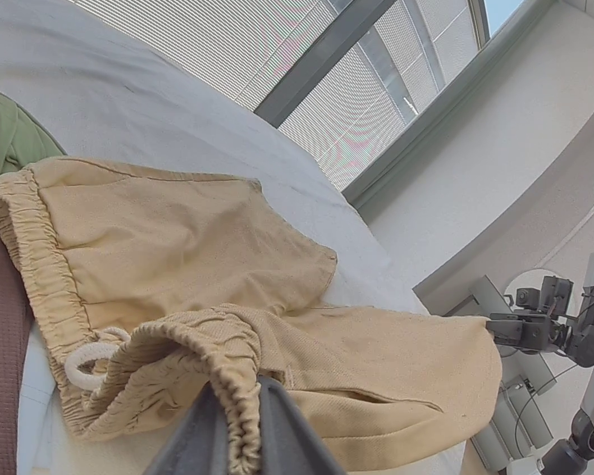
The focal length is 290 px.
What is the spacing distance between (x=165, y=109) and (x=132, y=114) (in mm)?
141

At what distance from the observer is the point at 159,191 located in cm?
27.9

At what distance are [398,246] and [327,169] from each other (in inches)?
30.49

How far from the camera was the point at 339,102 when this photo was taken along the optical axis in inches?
64.63

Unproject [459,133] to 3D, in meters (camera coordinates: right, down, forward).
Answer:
(1.223, -0.745, 1.988)

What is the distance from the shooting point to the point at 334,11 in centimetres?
127.3

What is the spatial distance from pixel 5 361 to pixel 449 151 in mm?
2413

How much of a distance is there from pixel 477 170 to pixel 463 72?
0.71m

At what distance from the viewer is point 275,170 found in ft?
2.66

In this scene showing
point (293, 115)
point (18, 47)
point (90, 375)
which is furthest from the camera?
point (293, 115)

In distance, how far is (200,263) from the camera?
25.6cm

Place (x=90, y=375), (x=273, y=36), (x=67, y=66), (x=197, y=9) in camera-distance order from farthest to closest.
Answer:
(x=273, y=36) → (x=197, y=9) → (x=67, y=66) → (x=90, y=375)

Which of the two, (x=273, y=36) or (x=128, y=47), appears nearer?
(x=128, y=47)

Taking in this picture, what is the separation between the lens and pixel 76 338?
0.13m

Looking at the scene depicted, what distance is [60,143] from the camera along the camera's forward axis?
0.23 metres

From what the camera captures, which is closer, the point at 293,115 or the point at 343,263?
the point at 343,263

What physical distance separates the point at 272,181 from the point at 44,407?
2.129 ft

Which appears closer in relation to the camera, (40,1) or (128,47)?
(40,1)

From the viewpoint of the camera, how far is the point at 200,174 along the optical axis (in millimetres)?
405

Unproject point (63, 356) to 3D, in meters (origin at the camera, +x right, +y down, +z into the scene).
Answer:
(-0.122, 0.067, 0.117)

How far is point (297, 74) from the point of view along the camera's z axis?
140.4 centimetres

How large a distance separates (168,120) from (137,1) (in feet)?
2.59

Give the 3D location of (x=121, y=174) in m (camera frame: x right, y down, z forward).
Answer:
(-0.175, -0.065, 0.254)
